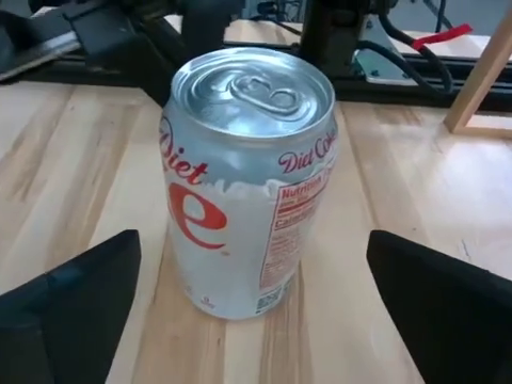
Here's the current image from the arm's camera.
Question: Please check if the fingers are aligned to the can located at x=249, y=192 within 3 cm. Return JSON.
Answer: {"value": true}

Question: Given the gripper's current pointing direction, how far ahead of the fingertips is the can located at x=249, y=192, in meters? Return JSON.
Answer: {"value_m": 0.008}

